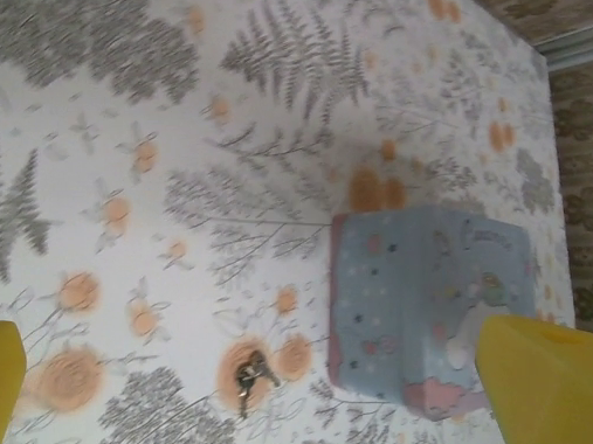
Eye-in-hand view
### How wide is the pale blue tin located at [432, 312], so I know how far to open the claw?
Looks like 4.9 in.

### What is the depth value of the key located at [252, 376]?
Estimated at 10.9 in.

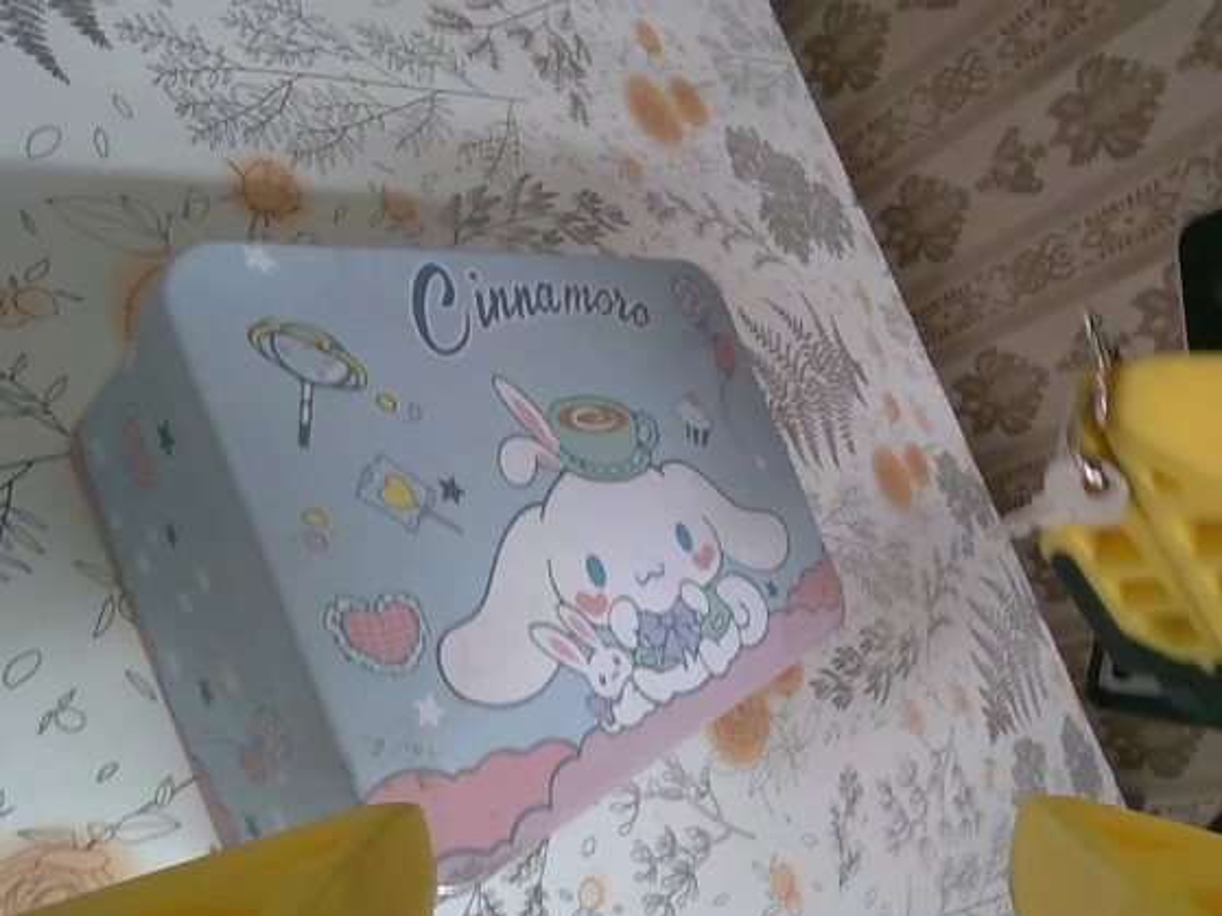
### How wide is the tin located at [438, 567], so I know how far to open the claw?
Looks like 5.0 in.

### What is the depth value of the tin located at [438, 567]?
Estimated at 6.7 in.

